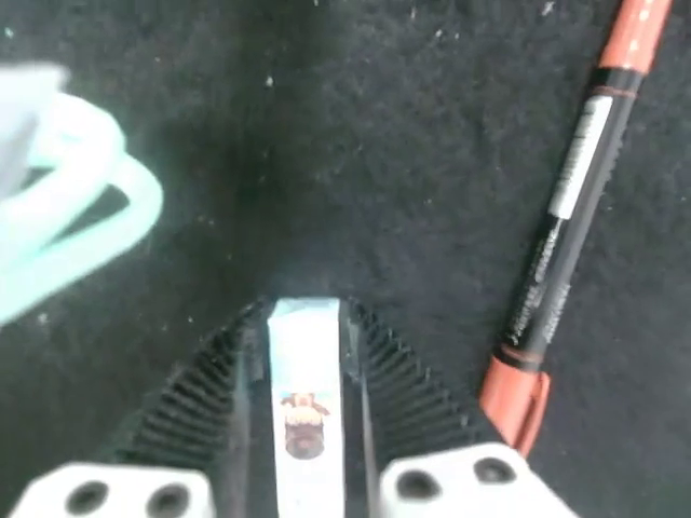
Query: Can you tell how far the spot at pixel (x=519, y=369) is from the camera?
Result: Looks like 12.8 centimeters.
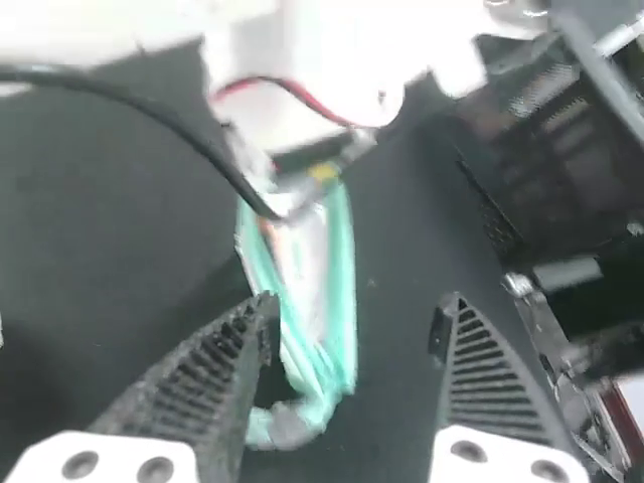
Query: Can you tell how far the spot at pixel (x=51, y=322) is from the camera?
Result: Looks like 30.2 centimeters.
